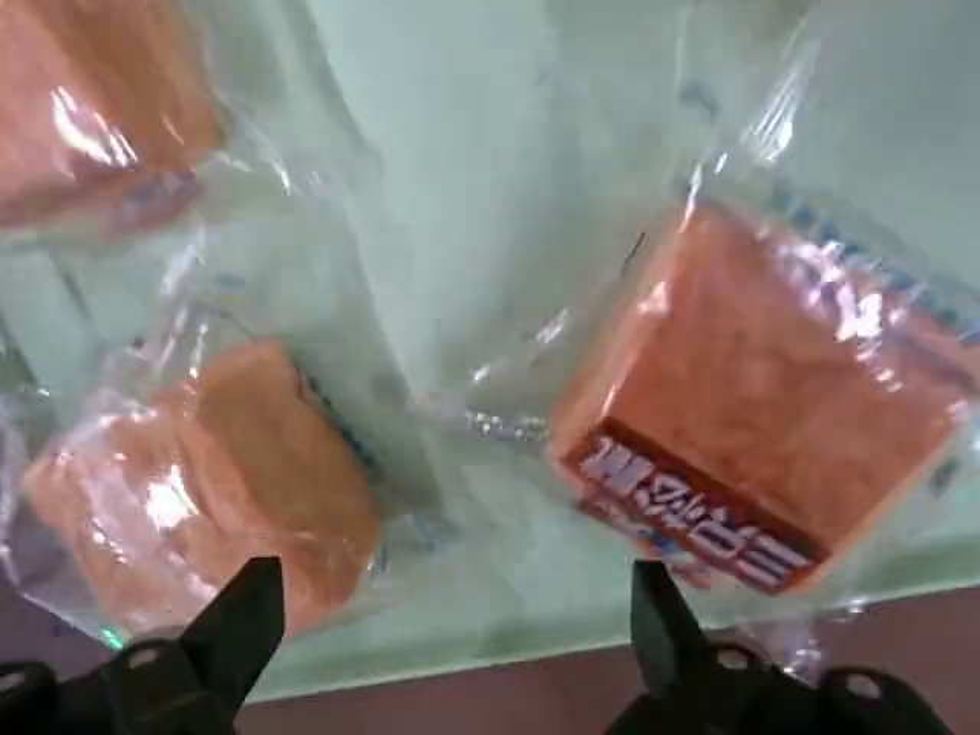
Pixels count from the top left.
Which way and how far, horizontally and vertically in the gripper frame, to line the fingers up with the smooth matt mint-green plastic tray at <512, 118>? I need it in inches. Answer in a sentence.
To line the gripper up with the smooth matt mint-green plastic tray at <512, 118> in its own frame, it should move 0.5 inches to the right and 4.7 inches up.
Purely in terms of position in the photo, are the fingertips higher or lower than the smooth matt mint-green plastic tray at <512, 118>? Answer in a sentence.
In the photo, the fingertips appear lower than the smooth matt mint-green plastic tray at <512, 118>.
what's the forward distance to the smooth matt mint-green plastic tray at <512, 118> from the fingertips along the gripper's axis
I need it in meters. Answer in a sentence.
In the pointing direction, the distance still to close between the jaws and the smooth matt mint-green plastic tray at <512, 118> is 0.020 meters.
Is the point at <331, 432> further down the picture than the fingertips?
No.
